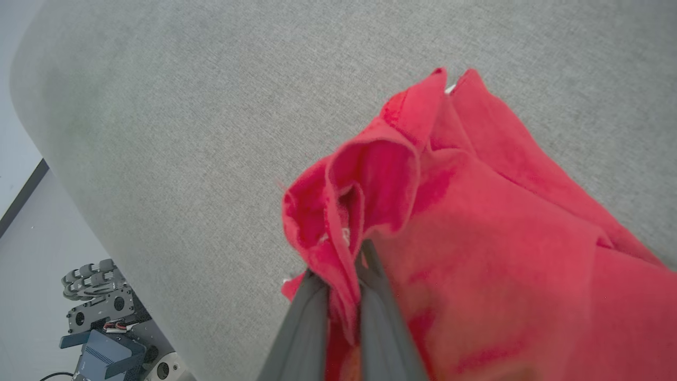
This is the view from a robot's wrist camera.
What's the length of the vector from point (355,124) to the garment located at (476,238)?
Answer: 3.9 in
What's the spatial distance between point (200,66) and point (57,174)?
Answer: 8.6 in
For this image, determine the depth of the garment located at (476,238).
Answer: 5.4 in
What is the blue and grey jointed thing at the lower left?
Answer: Part of a robot
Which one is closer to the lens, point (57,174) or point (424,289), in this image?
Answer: point (424,289)
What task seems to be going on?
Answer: Handling or folding fabric
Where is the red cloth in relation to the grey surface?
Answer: The red cloth is lying on the grey surface.
